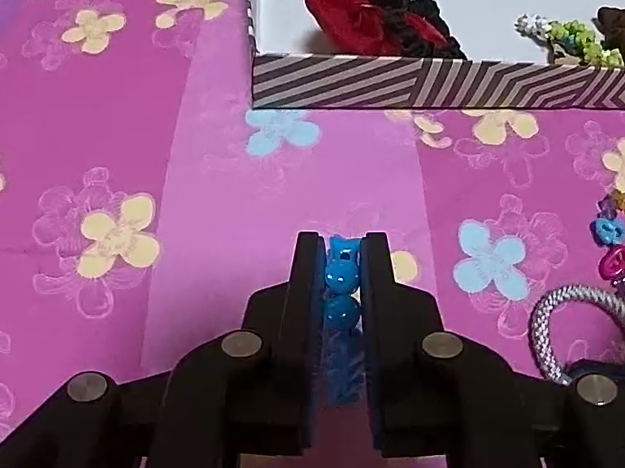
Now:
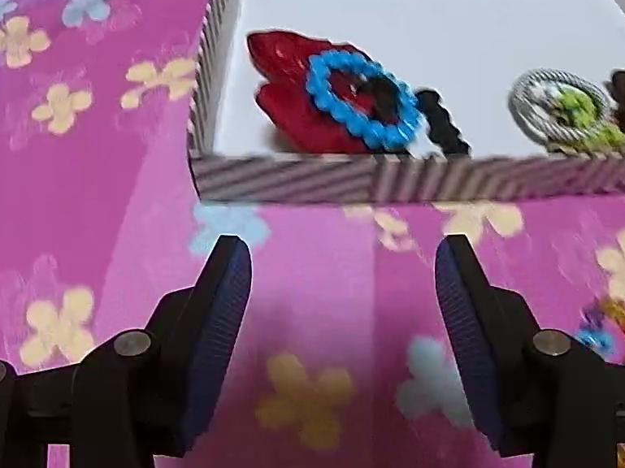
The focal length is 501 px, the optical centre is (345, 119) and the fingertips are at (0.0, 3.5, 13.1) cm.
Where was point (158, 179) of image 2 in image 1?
[204, 89]
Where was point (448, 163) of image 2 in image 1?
[481, 68]
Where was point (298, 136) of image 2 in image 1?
[351, 40]
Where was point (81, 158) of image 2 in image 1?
[121, 74]
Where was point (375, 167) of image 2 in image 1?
[421, 70]
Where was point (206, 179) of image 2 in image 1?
[264, 81]
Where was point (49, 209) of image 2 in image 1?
[93, 122]
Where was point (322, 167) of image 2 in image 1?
[376, 68]
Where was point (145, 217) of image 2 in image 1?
[198, 122]
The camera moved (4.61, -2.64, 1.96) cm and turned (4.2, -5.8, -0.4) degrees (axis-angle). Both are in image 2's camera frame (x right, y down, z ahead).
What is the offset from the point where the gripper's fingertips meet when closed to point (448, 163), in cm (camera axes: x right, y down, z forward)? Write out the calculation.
Match in image 1: (481, 68)
Lens distortion: small
Without the rotation = (481, 68) rotated by (-4.2, 5.8, 0.4) degrees = (537, 105)
Parallax in x = 537 - 448 = 89 px
Pixels from centre = 537 - 345 = 192 px
Depth = (focal length × move right - pixels from centre × move ahead) / parallax = (501 × 4.61 - 192 × 1.96) / 89 = (2309.61 - 376.32) / 89 = 1933.29 / 89 = 21.7 cm
Right of the camera = (x - centre x) × depth / focal length = (448 - 345) × 21.7 / 501 = 4.5 cm
Down from the camera = (y - centre y) × depth / focal length = (163 - 119) × 21.7 / 501 = 1.9 cm
Offset = (right, down, depth) - fingertips = (4.5, 1.9, 21.7) - (0.0, 3.5, 13.1) = (4.5, -1.6, 8.6) cm
Would closing now pinch that exact spot? no
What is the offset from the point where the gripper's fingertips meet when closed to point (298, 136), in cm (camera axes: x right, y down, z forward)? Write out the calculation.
Match in image 1: (351, 40)
Lens distortion: small
Without the rotation = (351, 40) rotated by (-4.2, 5.8, 0.4) degrees = (402, 77)
Parallax in x = 402 - 298 = 104 px
Pixels from centre = 402 - 345 = 57 px
Depth = (focal length × move right - pixels from centre × move ahead) / parallax = (501 × 4.61 - 57 × 1.96) / 104 = (2309.61 - 111.72) / 104 = 2197.89 / 104 = 21.1 cm
Right of the camera = (x - centre x) × depth / focal length = (298 - 345) × 21.1 / 501 = -2.0 cm
Down from the camera = (y - centre y) × depth / focal length = (136 - 119) × 21.1 / 501 = 0.7 cm
Offset = (right, down, depth) - fingertips = (-2.0, 0.7, 21.1) - (0.0, 3.5, 13.1) = (-2.0, -2.8, 8.0) cm
Would closing now pinch that exact spot? no
